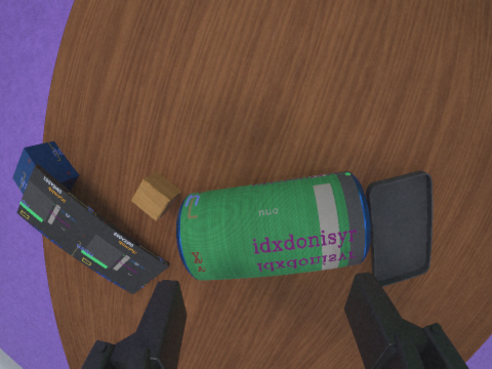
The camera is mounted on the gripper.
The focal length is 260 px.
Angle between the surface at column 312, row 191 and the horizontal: 62 deg
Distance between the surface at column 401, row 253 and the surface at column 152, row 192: 8.9 in
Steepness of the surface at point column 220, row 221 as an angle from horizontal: 39 deg
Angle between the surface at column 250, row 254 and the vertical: 90 deg
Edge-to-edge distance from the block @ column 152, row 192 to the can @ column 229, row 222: 0.6 in
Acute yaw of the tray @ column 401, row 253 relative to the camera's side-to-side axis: 75 deg
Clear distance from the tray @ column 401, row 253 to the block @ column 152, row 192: 6.1 in
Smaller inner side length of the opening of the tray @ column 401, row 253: 2.2 in
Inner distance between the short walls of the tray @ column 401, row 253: 3.9 in
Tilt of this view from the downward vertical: 17 deg
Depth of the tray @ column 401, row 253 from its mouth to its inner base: 0.3 in
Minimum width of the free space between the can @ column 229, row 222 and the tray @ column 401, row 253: 0.7 in
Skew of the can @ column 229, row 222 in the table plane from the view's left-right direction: 10 deg
